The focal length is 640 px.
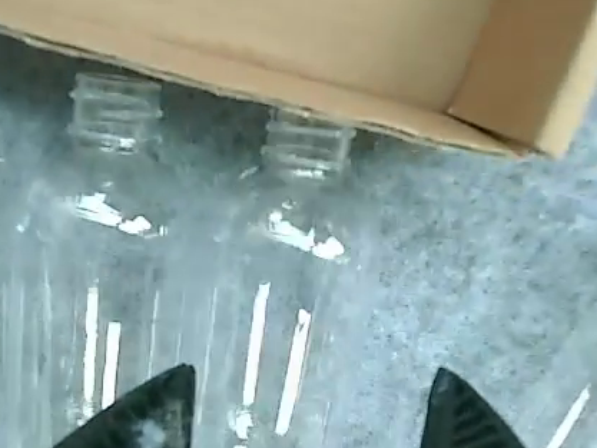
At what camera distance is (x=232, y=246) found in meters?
0.167

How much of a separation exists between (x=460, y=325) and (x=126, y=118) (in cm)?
10.2

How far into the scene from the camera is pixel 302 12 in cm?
15.1

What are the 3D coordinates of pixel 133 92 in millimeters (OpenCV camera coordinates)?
(-39, -31, 154)

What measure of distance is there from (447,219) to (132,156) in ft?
0.265

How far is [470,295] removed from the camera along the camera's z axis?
6.84 inches

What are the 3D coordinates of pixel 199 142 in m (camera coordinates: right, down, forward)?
(-0.024, -0.020, 0.159)

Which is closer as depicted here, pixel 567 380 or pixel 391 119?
pixel 391 119

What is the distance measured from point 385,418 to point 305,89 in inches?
3.89

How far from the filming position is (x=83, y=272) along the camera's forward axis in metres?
0.167

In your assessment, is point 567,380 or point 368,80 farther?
point 567,380

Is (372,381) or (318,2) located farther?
(372,381)

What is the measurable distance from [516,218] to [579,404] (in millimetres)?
59

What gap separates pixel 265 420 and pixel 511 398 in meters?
0.069

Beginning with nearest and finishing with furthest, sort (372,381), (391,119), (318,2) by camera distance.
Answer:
(391,119) → (318,2) → (372,381)

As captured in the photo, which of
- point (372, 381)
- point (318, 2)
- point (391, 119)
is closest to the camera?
point (391, 119)

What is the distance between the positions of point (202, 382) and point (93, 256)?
0.047 meters

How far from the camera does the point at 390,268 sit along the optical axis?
0.559ft

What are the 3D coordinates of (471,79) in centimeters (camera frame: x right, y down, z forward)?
(3.9, -3.2, 15.1)

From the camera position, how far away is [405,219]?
16.7cm

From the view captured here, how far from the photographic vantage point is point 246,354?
0.176 m

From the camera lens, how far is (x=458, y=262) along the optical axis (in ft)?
0.561

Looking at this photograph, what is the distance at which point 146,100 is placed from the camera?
0.155 m
